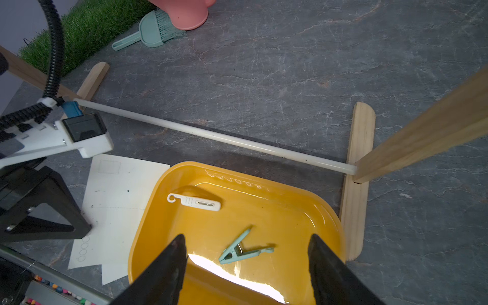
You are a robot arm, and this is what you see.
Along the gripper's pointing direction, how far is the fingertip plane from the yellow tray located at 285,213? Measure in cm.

12.7 cm

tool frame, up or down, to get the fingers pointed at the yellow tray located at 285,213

Down

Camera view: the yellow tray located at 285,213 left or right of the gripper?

Right

